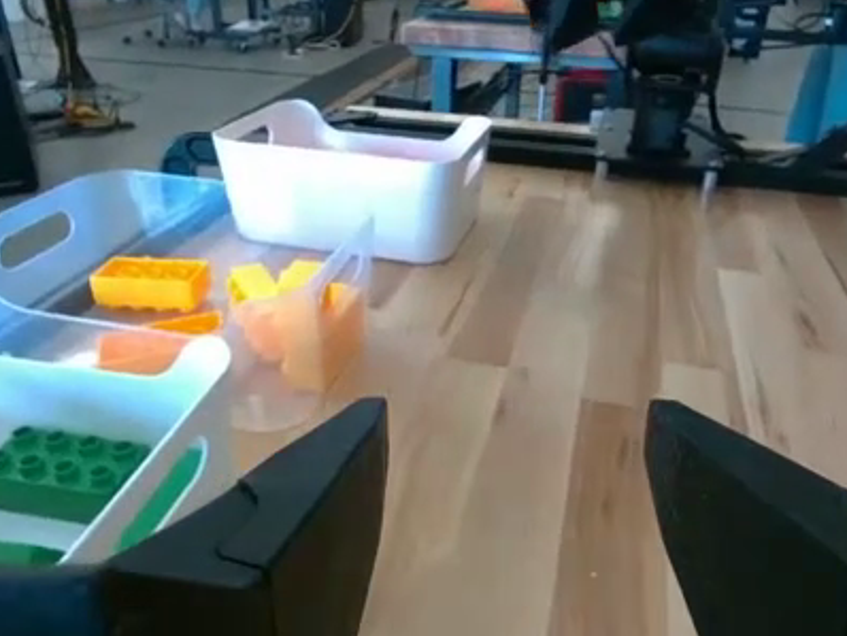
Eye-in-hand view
Question: how far is the hand from the glossy studded green block at pixel [58, 471] at the finger tips
Round it.
Answer: 26 cm

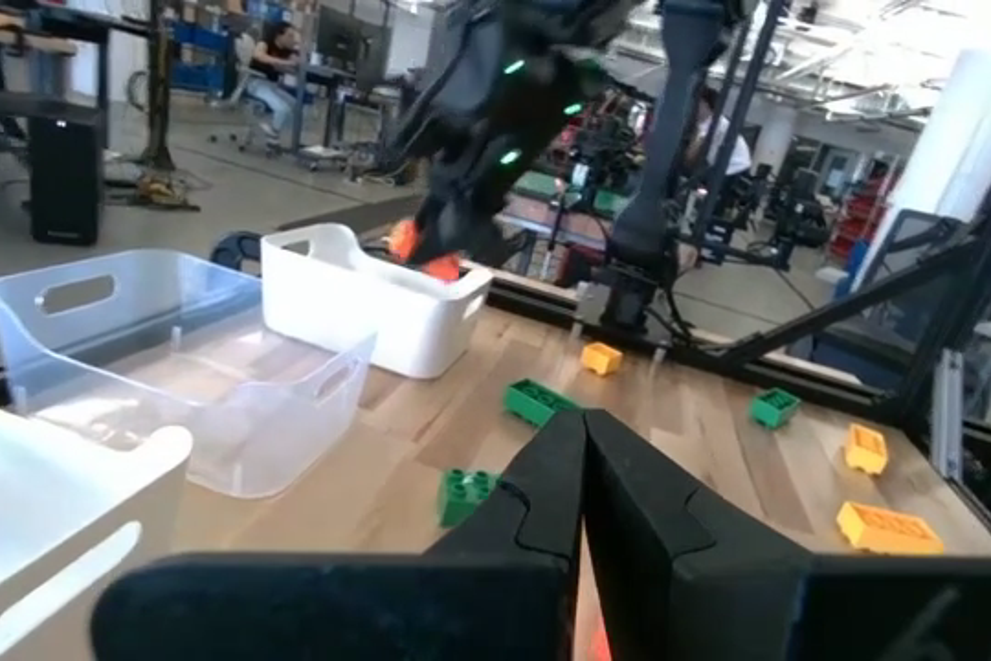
Question: how far is the hand from the green block at pixel [534, 403] at the finger tips
Round it.
Answer: 39 cm

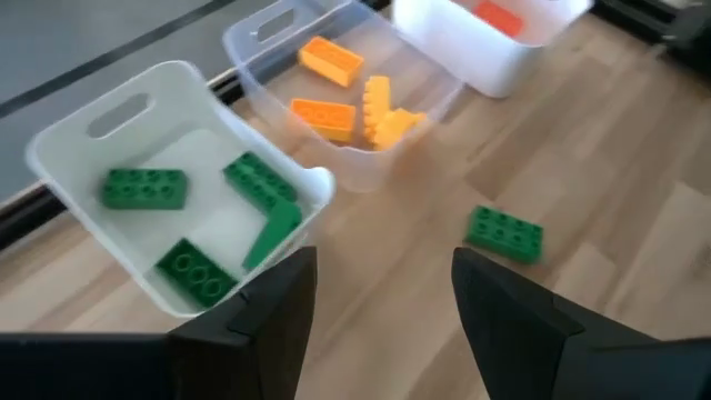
Question: how far is the hand from the orange block at pixel [324, 57] at the finger tips
Round it.
Answer: 35 cm

